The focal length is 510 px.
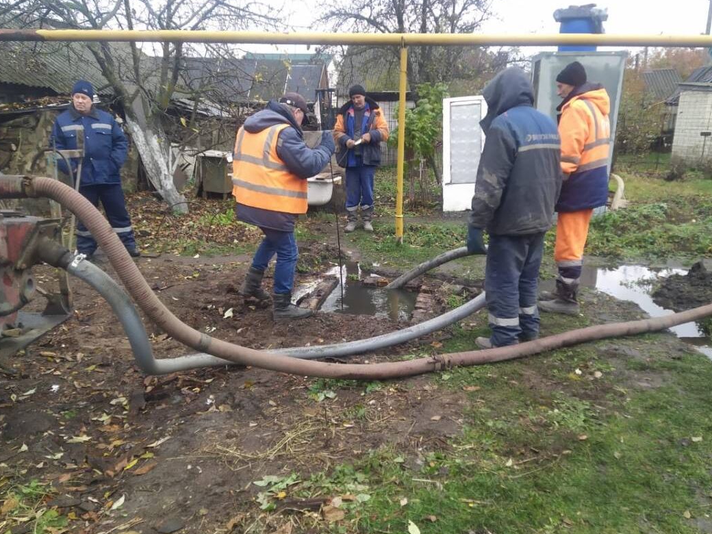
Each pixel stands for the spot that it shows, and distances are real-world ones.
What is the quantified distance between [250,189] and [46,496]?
2469 millimetres

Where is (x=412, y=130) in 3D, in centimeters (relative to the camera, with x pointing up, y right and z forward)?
(253, 105, 946)

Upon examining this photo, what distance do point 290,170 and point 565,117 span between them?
2261 mm

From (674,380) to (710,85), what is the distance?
21236mm

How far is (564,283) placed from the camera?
4469 millimetres

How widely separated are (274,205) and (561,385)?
249 centimetres

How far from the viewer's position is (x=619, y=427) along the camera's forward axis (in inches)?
110

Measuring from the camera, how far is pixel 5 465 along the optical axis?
2.64 meters

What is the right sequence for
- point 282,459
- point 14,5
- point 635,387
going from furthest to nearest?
point 14,5 > point 635,387 > point 282,459

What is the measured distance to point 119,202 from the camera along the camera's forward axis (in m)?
6.33

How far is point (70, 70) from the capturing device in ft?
49.8

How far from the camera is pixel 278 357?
10.0 ft

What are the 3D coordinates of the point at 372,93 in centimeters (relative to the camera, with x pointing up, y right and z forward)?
(599, 59, 1765)

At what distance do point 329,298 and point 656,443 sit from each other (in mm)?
3292

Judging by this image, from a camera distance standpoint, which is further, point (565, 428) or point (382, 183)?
point (382, 183)

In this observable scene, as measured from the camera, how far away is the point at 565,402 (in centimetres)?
307

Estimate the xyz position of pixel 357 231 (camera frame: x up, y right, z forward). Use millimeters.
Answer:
(550, 19, 7990)

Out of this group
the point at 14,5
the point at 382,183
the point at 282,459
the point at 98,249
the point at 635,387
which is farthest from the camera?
the point at 382,183

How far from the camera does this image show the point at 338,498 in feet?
7.51

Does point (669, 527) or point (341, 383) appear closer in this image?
point (669, 527)

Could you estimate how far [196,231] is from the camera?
26.8 feet

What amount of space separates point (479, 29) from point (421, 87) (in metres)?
10.0

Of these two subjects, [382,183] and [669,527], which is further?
[382,183]
